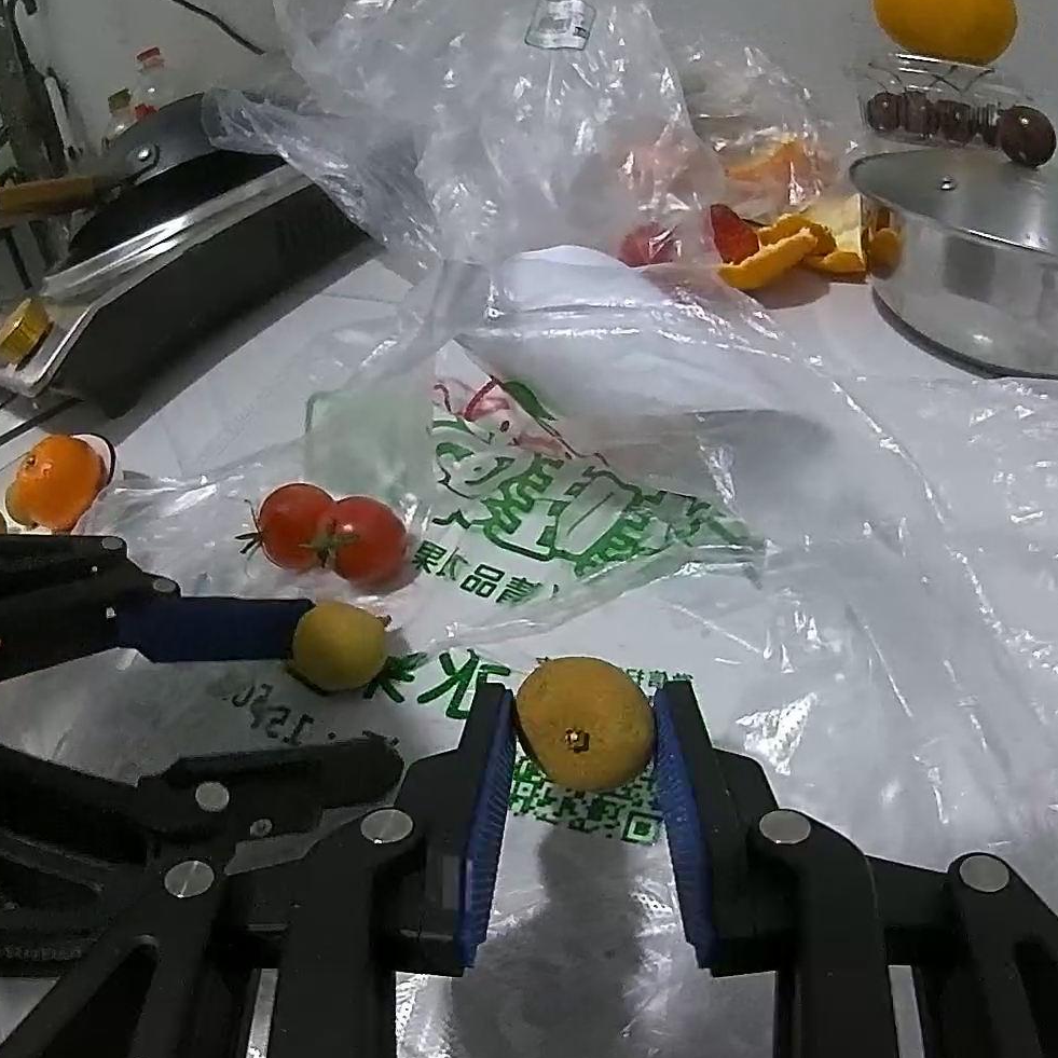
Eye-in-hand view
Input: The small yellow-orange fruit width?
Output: Just about 2.3 cm.
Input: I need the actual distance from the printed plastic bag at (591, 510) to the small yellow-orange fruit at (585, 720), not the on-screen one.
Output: Just about 10.4 cm.
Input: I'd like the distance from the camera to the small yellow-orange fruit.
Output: Maybe 10.9 cm.
